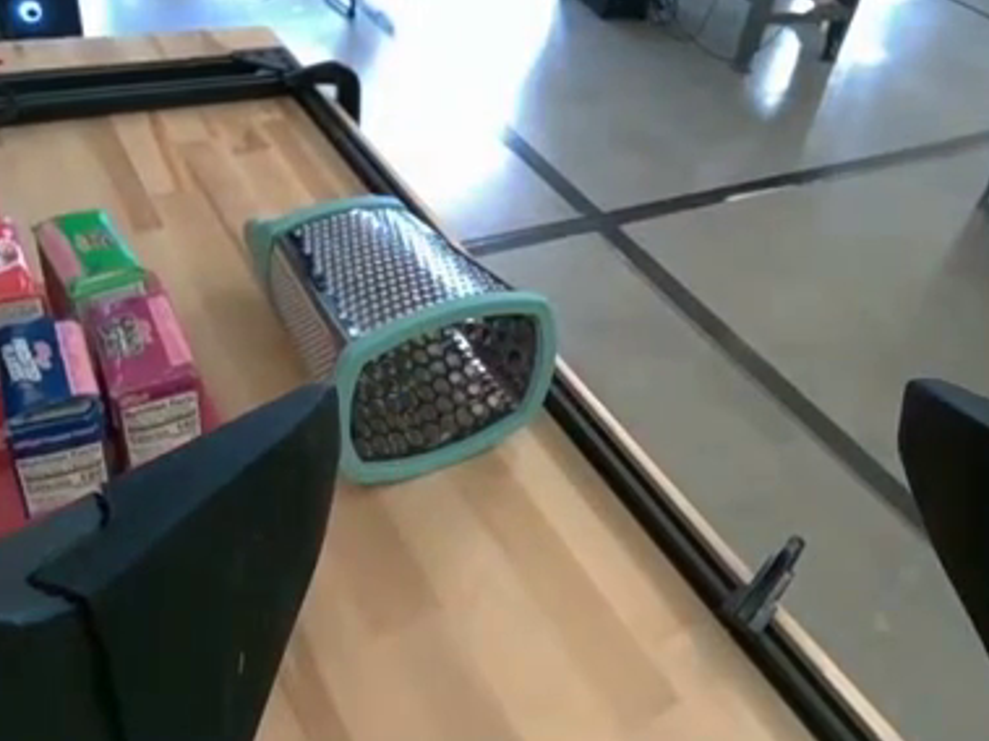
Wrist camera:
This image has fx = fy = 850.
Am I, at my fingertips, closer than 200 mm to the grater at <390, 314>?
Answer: Nope.
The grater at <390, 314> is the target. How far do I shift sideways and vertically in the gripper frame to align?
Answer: Left 112 mm, down 137 mm.
